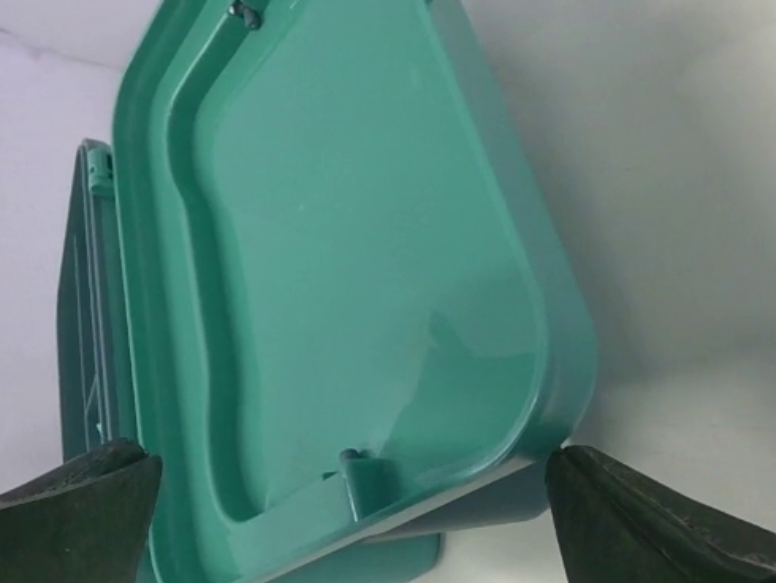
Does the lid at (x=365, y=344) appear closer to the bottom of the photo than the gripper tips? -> No.
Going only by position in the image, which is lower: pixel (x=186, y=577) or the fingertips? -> Pixel (x=186, y=577).
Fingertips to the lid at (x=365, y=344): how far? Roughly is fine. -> Approx. 4 centimeters.
